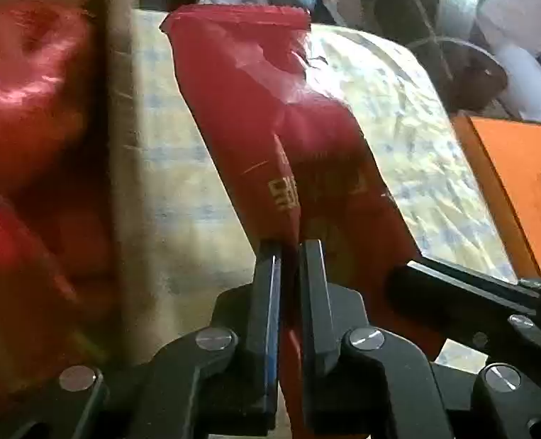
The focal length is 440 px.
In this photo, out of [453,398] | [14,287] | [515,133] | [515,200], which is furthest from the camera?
[515,133]

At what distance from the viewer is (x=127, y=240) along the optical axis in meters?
0.148

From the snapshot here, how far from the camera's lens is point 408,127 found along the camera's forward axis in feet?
1.309

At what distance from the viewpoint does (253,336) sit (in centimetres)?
8.5

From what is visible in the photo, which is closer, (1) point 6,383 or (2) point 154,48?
(1) point 6,383

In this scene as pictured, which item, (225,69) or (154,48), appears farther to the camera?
(154,48)

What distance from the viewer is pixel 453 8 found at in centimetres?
60.9

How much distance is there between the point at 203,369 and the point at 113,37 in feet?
0.547

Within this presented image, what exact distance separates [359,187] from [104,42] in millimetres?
150

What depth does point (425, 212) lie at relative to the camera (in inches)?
14.24

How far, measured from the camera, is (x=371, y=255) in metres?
0.144

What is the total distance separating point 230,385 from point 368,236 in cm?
8.3

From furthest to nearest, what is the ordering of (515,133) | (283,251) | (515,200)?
(515,133) → (515,200) → (283,251)

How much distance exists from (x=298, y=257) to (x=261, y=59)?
0.067 meters

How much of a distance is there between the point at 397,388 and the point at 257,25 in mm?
124

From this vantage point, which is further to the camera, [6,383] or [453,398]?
[6,383]

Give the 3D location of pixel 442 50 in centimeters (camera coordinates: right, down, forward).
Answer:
(26.5, -25.3, 59.8)

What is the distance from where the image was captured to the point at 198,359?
7.7 centimetres

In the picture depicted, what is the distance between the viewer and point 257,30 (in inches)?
5.55

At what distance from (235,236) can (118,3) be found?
163 mm

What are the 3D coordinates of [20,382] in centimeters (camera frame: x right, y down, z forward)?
(-8.8, 6.2, 13.1)

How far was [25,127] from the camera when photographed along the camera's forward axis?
17.7 cm

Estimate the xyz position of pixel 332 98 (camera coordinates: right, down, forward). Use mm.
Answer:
(20, -40, 139)
